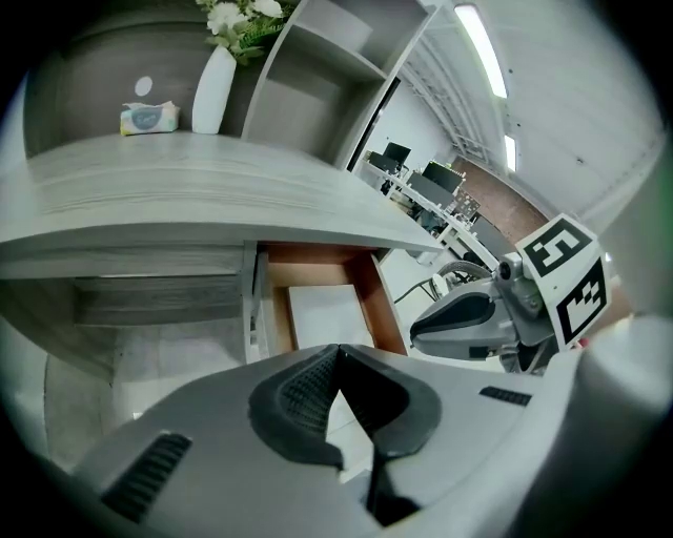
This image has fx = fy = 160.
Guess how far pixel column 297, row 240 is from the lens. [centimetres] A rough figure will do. 10 cm
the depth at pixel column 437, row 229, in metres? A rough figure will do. 2.38 m
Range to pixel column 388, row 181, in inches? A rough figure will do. 110 in
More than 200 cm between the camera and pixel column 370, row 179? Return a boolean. true
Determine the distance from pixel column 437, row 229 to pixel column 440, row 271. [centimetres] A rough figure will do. 183 cm
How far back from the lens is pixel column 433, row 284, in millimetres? 862 mm
